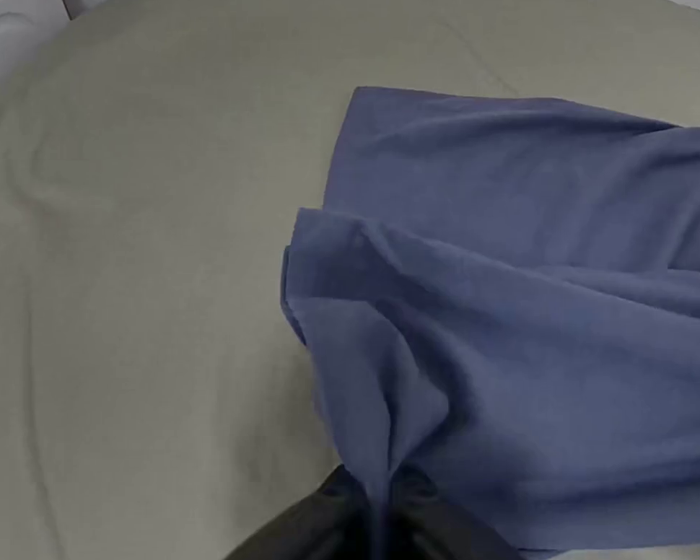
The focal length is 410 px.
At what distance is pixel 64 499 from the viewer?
0.148 meters

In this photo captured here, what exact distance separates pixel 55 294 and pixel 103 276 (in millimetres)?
39

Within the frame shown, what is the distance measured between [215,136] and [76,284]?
5.75 inches

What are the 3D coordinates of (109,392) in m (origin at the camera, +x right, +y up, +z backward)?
(-0.121, -0.055, -0.178)

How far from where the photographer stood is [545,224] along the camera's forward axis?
0.206 m

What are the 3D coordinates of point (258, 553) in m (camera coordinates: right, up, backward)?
(-0.018, -0.052, -0.066)

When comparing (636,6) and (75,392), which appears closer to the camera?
(75,392)

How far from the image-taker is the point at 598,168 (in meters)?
0.226

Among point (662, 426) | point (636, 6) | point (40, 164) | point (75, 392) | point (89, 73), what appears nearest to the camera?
point (662, 426)

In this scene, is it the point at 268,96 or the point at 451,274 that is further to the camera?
the point at 268,96

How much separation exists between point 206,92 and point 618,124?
13.55 inches

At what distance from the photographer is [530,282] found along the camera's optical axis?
0.583 ft

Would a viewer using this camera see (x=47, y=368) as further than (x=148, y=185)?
No

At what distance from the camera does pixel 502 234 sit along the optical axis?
20.5 centimetres

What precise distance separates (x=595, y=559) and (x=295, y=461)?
0.131 metres

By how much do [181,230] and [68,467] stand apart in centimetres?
14.8

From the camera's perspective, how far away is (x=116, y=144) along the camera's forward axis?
0.304m

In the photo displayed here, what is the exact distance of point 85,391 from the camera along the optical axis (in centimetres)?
17.9

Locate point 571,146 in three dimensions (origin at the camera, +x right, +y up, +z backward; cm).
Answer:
(14.7, 9.1, -23.9)

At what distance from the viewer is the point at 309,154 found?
0.264 metres

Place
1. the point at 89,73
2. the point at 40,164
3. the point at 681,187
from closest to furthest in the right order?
the point at 681,187, the point at 40,164, the point at 89,73

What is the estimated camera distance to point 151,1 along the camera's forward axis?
2.126 ft

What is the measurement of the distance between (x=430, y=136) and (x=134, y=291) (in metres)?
0.203
